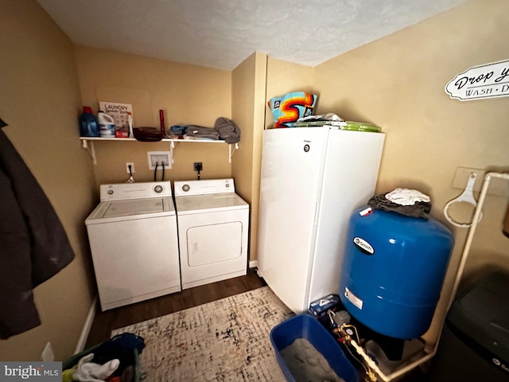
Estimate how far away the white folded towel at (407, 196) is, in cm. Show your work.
Edge pixels: (384, 195), (430, 199)
Actual size ≈ 27.0 cm
Apparent size = √((430 - 384)² + (199 - 195)²) = 46 px
Focal length ≈ 200 px
Depth = focal length · actual size / apparent size = 200 · 27.0 / 46 = 117.4 cm
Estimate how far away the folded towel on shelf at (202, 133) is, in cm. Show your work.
Edge pixels: (185, 130), (219, 136)
Actual size ≈ 36.3 cm
Apparent size = √((219 - 185)² + (136 - 130)²) = 35 px
Depth = focal length · actual size / apparent size = 200 · 36.3 / 35 = 207.4 cm
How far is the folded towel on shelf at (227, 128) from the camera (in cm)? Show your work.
Edge pixels: (227, 118), (227, 143)
Actual size ≈ 28.4 cm
Apparent size = 143 - 118 = 25 px
Depth = focal length · actual size / apparent size = 200 · 28.4 / 25 = 227.2 cm
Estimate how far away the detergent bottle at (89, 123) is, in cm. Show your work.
Edge pixels: (86, 106), (90, 137)
Actual size ≈ 27.2 cm
Apparent size = √((90 - 86)² + (137 - 106)²) = 31 px
Depth = focal length · actual size / apparent size = 200 · 27.2 / 31 = 175.5 cm
